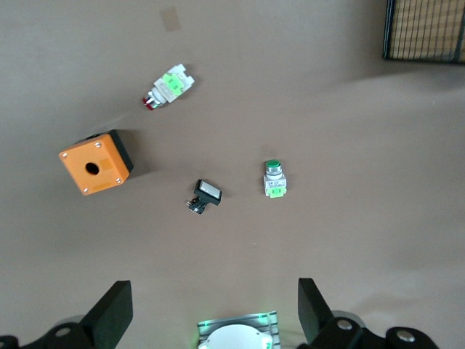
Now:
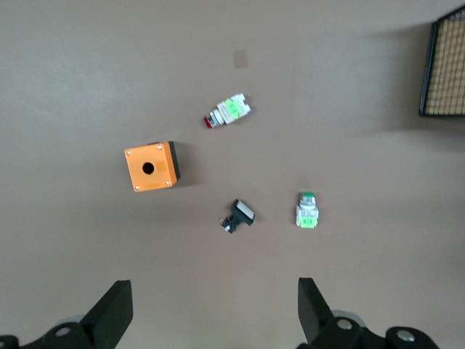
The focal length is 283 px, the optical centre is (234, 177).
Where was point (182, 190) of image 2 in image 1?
[138, 179]
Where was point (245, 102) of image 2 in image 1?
[186, 73]
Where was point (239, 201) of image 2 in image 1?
[202, 181]
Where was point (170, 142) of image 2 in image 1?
[111, 132]
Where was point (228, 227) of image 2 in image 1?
[196, 209]
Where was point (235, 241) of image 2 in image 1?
[206, 219]
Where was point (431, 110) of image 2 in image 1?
[395, 54]
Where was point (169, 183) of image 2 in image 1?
[120, 180]
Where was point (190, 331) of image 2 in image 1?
[180, 306]
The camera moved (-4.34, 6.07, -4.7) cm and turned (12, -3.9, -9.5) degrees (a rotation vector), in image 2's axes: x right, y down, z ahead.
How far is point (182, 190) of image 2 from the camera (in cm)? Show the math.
Same point in image 1: (138, 179)
Lens distortion: small
With the camera's turn undone = (138, 179) rotated by (-12, 3.9, 9.5) degrees = (154, 224)
Shift in y = 224 - 190 = 34 px
Pixels from centre = 224 - 177 = 47 px
Depth = (focal length * move down - pixels from centre * move ahead) / shift = (283 * 6.07 - 47 * (-4.7)) / 34 = (1717.81 - (-220.9)) / 34 = 1938.71 / 34 = 57.0 cm
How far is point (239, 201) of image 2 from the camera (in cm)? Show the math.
Same point in image 1: (202, 181)
Lens distortion: small
With the camera's turn undone = (202, 181) rotated by (-12, 3.9, 9.5) degrees = (216, 237)
Shift in y = 237 - 201 = 36 px
Pixels from centre = 237 - 177 = 60 px
Depth = (focal length * move down - pixels from centre * move ahead) / shift = (283 * 6.07 - 60 * (-4.7)) / 36 = (1717.81 - (-282)) / 36 = 1999.81 / 36 = 55.6 cm
